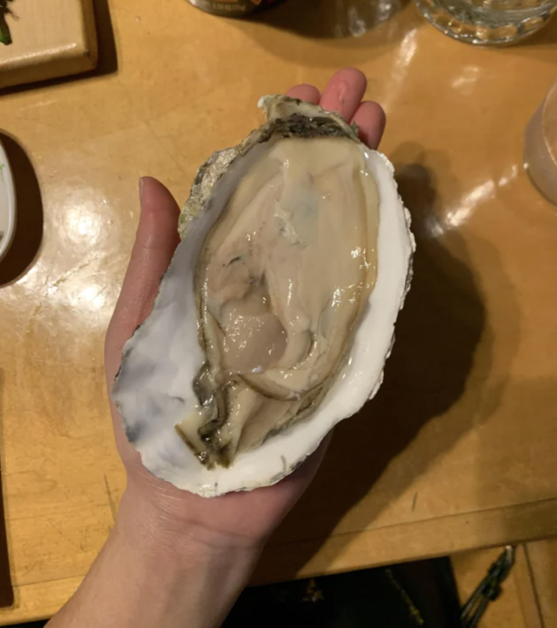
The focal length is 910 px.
The camera is separated from the open oyster shell seen at (x=257, y=313) by 13.4 inches.
From where the picture was taken, pixel (x=224, y=349) is about 13.3 inches away.
Checking pixel (x=116, y=334) against pixel (x=310, y=112), the one with less depth is pixel (x=310, y=112).
Pixel (x=358, y=180) sits 13.0 inches from the camera.
The straight-line distance between pixel (x=116, y=334) and the open oyster shell seen at (x=257, y=313) is 2.8 inches.
The distance separating pixel (x=224, y=349) and pixel (x=358, y=180) is roughly 3.1 inches.
